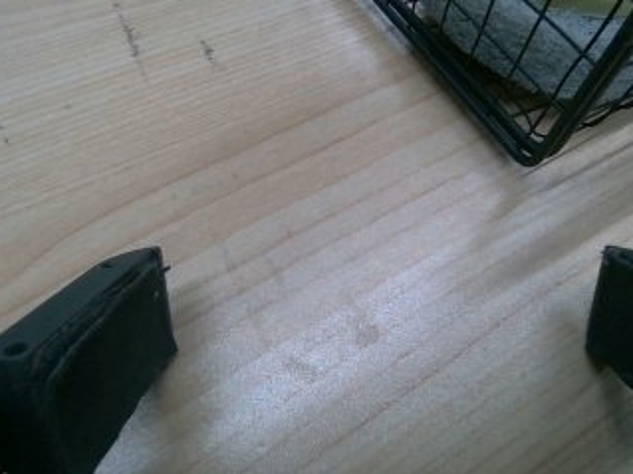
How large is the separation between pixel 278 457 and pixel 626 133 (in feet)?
0.408

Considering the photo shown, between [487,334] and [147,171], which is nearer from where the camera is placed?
[487,334]

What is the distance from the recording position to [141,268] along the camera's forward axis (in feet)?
0.249

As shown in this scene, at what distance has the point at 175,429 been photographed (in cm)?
8.8

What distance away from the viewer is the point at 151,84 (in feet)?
0.432

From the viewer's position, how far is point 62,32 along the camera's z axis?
144 millimetres

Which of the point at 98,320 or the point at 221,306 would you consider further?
the point at 221,306

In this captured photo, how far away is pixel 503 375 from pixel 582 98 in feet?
0.195

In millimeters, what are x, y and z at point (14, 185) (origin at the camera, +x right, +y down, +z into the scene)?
(-79, -14, 116)

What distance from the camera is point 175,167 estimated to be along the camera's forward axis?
117 mm

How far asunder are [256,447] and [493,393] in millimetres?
50

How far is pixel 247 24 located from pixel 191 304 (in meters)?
0.096

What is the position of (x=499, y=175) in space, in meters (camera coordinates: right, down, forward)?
(0.049, -0.016, 0.113)

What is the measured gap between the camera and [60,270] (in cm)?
10.4

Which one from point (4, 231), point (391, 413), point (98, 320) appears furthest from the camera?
point (4, 231)

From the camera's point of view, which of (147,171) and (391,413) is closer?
(391,413)

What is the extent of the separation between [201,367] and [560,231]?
0.091 meters

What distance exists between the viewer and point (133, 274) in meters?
0.074

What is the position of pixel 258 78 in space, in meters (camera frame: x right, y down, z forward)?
(-0.017, -0.048, 0.132)

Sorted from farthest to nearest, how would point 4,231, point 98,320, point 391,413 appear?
point 4,231
point 391,413
point 98,320

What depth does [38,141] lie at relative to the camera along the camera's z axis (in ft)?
0.402

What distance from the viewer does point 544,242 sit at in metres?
0.103

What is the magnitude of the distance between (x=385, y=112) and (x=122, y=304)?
8.8cm
